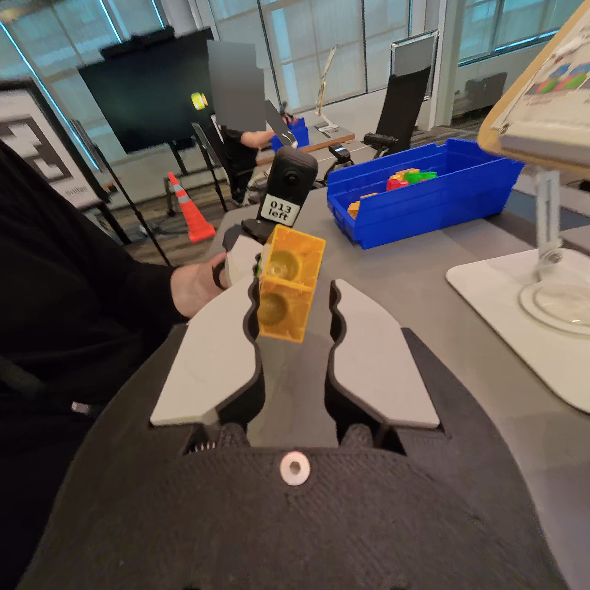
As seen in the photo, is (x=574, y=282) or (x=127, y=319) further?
(x=127, y=319)

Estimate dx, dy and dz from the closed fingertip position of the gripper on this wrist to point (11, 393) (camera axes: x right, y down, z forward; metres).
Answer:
(-0.236, 0.089, 0.060)

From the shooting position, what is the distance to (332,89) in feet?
14.144

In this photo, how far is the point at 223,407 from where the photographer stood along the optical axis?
0.066 m

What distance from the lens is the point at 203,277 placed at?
1.067 feet

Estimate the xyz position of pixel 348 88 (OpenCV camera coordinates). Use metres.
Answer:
(0.941, -3.595, 4.319)

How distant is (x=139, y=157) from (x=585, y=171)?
19.078 feet

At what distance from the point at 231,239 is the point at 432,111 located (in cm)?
559.3

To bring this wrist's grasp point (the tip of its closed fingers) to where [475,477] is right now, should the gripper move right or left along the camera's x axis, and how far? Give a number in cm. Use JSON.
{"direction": "right", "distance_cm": 3.8}

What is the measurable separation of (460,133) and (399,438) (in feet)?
16.742

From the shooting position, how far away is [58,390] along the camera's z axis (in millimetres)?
234

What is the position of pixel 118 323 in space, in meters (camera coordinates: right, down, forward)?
(-0.252, 0.040, 0.354)

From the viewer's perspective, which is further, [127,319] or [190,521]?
[127,319]

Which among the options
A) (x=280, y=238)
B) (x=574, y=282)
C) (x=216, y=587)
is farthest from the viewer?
(x=574, y=282)

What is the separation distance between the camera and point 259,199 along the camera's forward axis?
3.682ft

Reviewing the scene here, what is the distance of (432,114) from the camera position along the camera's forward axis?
13.931 ft

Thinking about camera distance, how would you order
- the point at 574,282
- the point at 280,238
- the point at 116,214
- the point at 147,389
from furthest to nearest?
the point at 116,214 → the point at 574,282 → the point at 280,238 → the point at 147,389

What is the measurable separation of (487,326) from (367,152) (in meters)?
1.429

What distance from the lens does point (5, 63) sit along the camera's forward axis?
12.539 ft

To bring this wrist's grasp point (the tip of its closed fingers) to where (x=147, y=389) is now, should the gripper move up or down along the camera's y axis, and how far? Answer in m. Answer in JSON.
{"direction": "down", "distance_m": 0.034}

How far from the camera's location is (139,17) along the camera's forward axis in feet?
11.904

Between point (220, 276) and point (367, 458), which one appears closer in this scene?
point (367, 458)

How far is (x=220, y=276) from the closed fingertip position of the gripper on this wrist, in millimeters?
115

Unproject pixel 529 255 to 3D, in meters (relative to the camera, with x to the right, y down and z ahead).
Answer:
(0.332, -0.056, 0.351)

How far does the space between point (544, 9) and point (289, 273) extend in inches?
271.22

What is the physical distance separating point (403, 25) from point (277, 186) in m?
5.776

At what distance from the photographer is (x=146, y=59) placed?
2.967 meters
